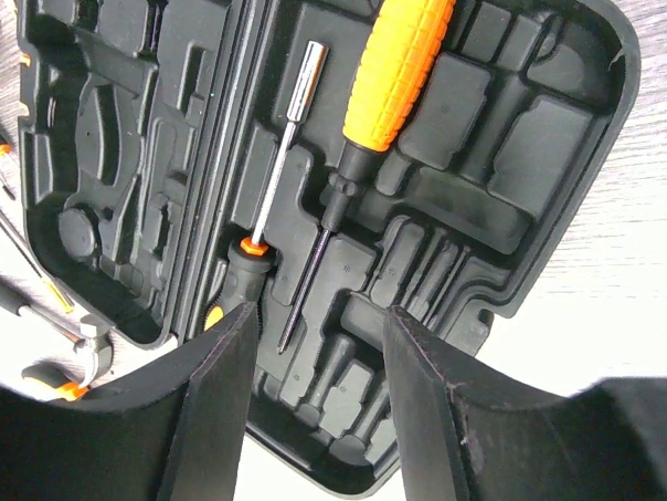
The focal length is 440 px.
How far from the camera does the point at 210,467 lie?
87mm

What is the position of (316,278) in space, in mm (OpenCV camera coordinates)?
(-8, 13, 211)

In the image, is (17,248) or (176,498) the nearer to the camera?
(176,498)

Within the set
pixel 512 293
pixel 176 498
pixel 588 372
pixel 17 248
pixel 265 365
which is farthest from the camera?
pixel 17 248

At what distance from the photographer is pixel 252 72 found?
19.0cm

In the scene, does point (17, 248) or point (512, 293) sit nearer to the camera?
point (512, 293)

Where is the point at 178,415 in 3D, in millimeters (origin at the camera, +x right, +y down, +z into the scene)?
(-25, 27, 69)

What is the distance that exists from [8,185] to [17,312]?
0.373 feet

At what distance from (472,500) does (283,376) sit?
188mm

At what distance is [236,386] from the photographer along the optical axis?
11.2 cm

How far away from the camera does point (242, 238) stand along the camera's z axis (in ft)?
0.757

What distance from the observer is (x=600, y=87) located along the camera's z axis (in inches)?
5.86

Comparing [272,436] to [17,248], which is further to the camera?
[17,248]

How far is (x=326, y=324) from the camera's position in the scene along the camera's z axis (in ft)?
0.712

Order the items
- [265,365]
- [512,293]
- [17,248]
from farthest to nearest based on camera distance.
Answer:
[17,248], [265,365], [512,293]

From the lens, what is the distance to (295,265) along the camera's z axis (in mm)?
215

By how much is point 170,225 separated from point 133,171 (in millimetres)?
50

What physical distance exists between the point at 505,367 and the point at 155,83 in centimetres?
23.9

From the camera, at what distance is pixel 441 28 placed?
0.157m

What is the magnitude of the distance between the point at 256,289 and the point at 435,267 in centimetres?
9.7

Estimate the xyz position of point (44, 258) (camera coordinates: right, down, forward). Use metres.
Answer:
(-0.208, 0.006, 0.306)

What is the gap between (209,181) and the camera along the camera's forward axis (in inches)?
8.62
